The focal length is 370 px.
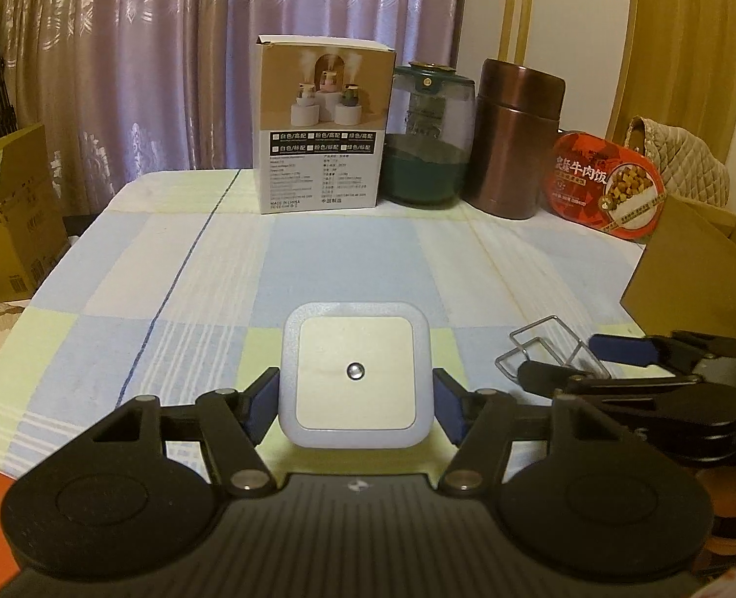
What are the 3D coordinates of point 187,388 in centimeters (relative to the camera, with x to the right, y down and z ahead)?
(-10.9, 5.5, 19.9)

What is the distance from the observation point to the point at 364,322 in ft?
0.494

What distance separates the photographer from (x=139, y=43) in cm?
83.7

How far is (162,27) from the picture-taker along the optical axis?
2.714ft

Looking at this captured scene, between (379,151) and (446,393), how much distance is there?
1.009 ft

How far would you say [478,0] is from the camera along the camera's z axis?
814 mm

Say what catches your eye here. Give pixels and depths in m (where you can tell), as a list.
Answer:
- printed carton (324, 127): 0.330 m
- red food tub (607, 185): 0.421 m
- white square night light (356, 374): 0.142 m
- copper flask (516, 139): 0.378 m
- green glass humidifier (431, 141)

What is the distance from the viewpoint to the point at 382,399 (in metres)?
0.138

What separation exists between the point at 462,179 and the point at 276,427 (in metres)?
0.361

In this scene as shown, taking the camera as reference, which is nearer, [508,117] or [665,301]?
[665,301]

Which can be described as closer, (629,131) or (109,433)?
(109,433)

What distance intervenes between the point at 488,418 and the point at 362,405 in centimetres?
6.1

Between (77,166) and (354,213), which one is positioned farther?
(77,166)

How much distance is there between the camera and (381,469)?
177 millimetres

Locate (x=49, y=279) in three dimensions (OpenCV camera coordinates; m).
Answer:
(-0.297, -0.015, 0.246)

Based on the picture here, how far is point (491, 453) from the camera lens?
0.232 feet

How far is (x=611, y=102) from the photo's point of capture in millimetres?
465

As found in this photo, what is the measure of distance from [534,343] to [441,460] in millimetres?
130
